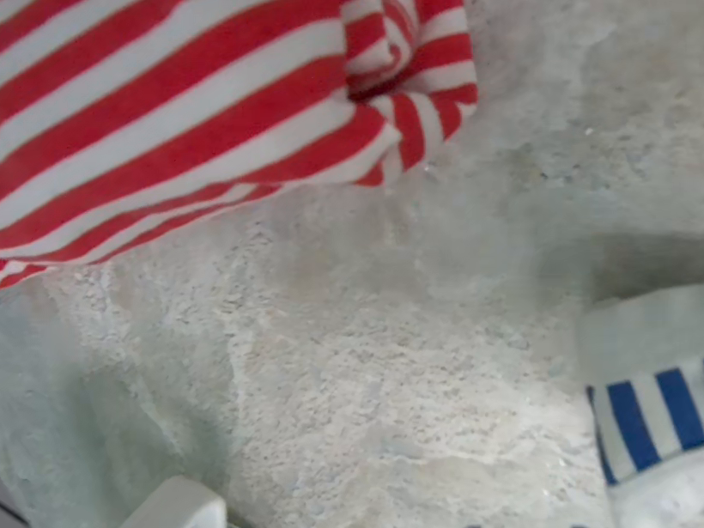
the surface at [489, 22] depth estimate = 10.6 cm
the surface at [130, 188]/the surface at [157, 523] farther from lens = the surface at [157, 523]
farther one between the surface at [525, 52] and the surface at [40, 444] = the surface at [40, 444]
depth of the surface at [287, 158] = 9.1 cm
